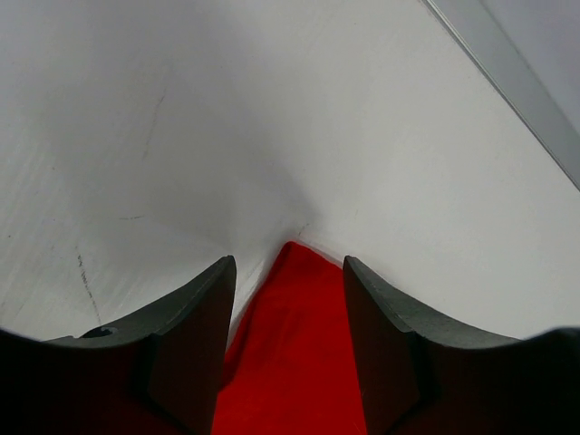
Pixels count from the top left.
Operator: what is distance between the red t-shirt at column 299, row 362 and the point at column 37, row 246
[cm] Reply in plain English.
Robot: In the real scene, the red t-shirt at column 299, row 362 and the point at column 37, row 246 are separated by 13.2 centimeters, point to point.
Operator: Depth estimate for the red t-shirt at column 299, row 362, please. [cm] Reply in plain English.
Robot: The red t-shirt at column 299, row 362 sits 18.9 centimeters from the camera.
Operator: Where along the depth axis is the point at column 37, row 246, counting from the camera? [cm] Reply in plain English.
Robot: The z-distance from the camera to the point at column 37, row 246 is 13.5 centimeters.
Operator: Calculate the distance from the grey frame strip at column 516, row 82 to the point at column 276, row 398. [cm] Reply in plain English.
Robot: A straight line from the grey frame strip at column 516, row 82 to the point at column 276, row 398 would be 21.1 centimeters long.
